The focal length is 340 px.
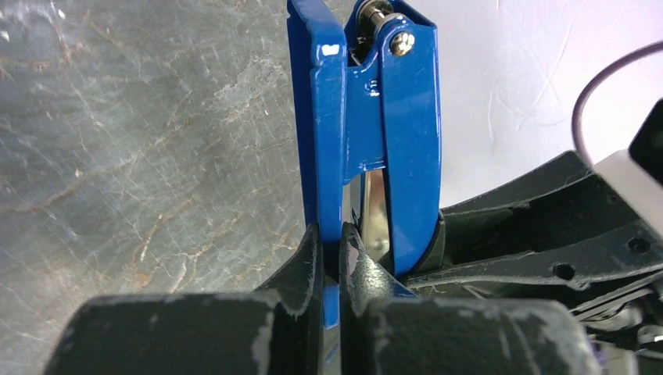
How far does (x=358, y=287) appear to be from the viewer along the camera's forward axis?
0.080m

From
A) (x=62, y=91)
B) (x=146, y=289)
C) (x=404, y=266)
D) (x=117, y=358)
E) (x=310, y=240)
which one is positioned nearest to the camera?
(x=117, y=358)

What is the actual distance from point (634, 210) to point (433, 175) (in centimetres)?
11.6

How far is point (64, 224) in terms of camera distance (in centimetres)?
18.7

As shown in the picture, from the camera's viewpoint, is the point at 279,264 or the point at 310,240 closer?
the point at 310,240

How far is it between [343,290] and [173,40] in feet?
0.803

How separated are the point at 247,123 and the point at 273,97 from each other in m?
0.047

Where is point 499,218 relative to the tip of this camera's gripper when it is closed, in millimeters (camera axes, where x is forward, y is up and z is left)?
(40, 2, -93)

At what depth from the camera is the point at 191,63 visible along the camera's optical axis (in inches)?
10.13

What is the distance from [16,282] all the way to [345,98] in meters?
0.194

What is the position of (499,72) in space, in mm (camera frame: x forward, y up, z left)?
(655, 227, -316)

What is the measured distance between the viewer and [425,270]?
16.2 cm

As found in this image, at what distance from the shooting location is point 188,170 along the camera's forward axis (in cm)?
25.4

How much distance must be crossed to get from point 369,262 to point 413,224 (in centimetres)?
5.1

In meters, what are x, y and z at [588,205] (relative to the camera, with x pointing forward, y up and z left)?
(0.180, -0.009, -0.135)

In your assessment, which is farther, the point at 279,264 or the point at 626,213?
the point at 279,264

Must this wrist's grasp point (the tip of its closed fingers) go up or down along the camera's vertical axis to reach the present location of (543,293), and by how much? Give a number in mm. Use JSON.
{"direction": "down", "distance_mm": 36}

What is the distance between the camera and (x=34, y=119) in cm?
17.8

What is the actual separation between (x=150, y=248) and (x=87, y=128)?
85 mm

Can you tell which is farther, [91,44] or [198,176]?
[198,176]

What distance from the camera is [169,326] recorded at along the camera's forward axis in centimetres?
3.3

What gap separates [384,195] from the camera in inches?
5.26

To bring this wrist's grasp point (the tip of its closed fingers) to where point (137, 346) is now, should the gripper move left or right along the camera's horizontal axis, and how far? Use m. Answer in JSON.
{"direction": "left", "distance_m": 0.017}

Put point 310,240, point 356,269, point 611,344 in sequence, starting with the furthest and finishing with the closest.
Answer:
point 611,344, point 310,240, point 356,269

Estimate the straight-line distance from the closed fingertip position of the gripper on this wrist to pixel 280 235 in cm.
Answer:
19.8

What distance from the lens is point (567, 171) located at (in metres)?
0.186

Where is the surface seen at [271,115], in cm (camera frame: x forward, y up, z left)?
(33.3, 7.2, 6.4)
